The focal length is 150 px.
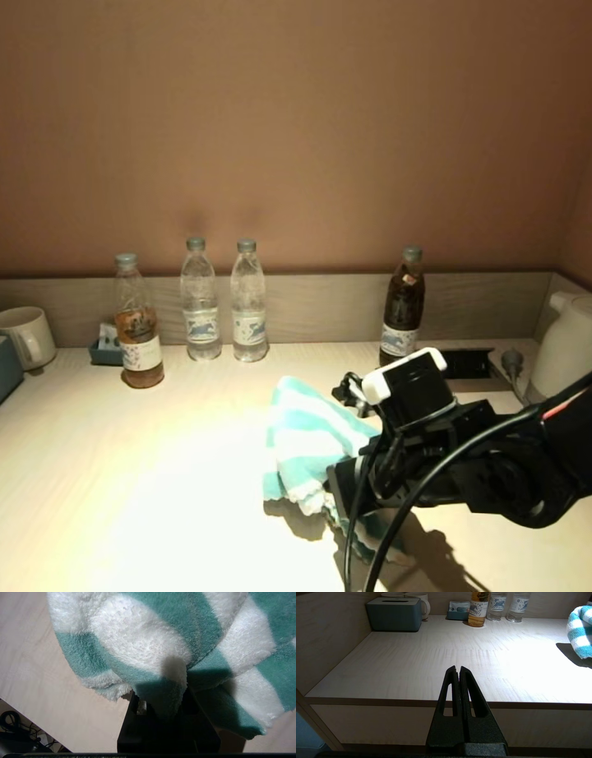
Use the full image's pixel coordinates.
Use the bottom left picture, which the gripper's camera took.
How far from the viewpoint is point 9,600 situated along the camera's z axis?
0.531ft

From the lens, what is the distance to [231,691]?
0.12 metres

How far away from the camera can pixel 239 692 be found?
120 mm

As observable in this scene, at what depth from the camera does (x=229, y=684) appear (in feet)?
0.39

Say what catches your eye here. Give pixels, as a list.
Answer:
- cloth (159,660)
